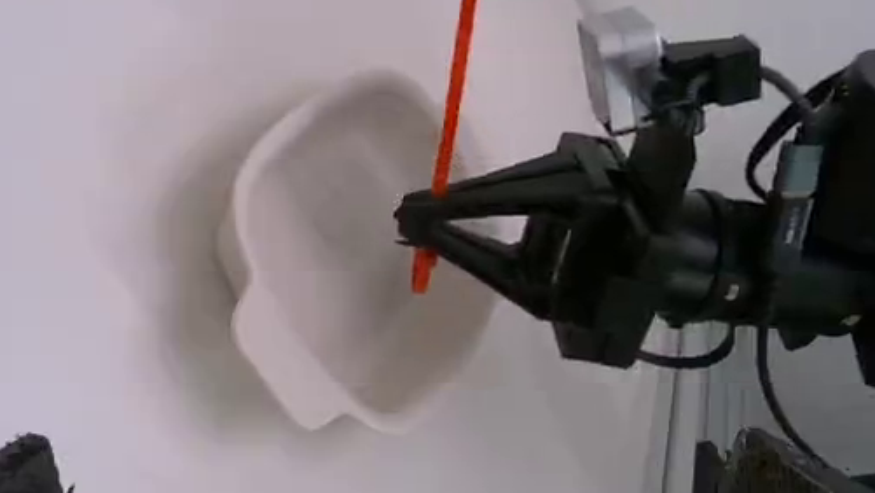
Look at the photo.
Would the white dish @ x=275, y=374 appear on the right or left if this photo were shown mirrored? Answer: right
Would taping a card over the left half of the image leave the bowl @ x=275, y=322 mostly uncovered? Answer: no
